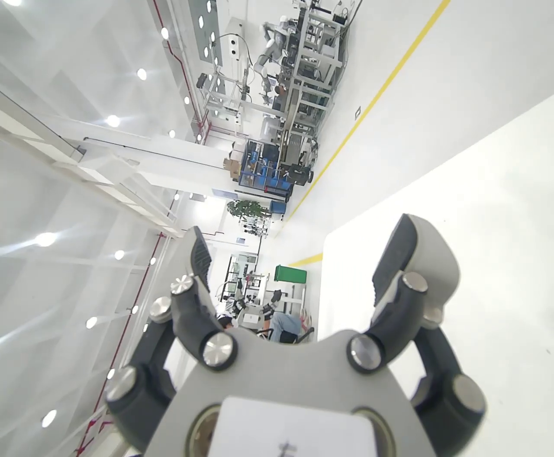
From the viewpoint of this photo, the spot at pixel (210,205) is 6.78 m away.
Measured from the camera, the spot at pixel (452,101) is 1.12 m away.
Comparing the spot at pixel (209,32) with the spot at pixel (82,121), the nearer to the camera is the spot at pixel (82,121).
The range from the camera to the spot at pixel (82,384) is 4.36 m.
